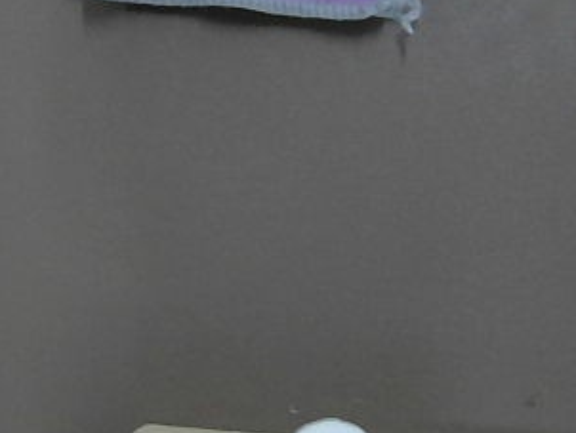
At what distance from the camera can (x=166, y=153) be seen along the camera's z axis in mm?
301

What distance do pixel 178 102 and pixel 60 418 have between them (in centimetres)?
11.6

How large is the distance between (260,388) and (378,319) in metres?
0.04

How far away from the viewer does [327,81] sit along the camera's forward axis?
29.6cm

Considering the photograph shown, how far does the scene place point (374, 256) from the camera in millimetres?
291

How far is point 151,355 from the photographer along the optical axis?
0.30 m

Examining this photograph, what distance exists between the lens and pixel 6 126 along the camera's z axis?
1.009 ft

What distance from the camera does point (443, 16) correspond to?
0.962 ft

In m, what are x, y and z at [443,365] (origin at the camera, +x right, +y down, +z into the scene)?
(0.050, 0.048, 0.286)

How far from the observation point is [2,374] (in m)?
0.30

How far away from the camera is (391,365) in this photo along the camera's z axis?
0.942 ft

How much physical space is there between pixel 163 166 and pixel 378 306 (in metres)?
0.09

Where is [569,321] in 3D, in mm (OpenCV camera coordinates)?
(89, 33, 282)

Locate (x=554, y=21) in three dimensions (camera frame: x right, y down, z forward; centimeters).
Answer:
(8.6, -6.3, 28.9)

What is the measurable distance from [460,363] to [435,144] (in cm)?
7.2

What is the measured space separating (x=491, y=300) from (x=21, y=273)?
15.9 centimetres

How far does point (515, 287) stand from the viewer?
0.935ft

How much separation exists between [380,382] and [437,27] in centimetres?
11.8
